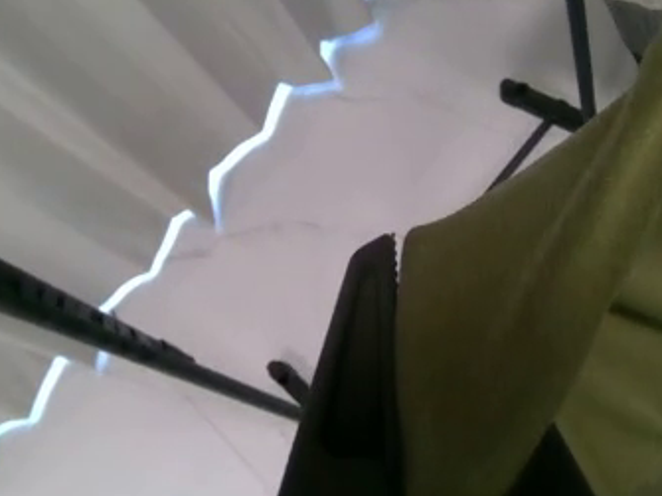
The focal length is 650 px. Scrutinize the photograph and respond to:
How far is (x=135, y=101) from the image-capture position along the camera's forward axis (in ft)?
4.168

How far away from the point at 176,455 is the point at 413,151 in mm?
772

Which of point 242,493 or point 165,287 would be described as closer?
point 242,493

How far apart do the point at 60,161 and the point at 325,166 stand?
52.8 cm

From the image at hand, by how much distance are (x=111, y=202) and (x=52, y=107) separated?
0.259 meters

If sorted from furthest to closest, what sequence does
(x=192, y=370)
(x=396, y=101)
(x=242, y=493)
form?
(x=396, y=101)
(x=242, y=493)
(x=192, y=370)

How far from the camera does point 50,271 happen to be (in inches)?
52.38

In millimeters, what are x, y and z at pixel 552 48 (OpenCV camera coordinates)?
(443, -399, 1287)

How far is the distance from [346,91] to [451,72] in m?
0.240

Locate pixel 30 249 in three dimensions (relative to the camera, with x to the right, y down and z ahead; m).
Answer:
(-0.591, 0.005, 1.276)

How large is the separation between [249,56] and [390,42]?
32.2cm

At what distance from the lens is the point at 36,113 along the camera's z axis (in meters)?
1.141

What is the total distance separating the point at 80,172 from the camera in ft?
4.166

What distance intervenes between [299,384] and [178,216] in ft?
1.704

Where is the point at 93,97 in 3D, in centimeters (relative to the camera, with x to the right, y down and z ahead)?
(-43.4, -27.5, 119.7)

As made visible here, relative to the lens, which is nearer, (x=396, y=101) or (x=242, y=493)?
(x=242, y=493)

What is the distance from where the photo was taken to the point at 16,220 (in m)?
1.223

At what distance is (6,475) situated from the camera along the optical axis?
1.406m

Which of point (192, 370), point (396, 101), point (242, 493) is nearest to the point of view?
point (192, 370)

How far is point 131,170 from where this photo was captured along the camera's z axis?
1317 millimetres

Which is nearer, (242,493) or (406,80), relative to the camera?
(242,493)

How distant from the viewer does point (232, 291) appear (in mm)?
1365

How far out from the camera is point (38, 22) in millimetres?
1070
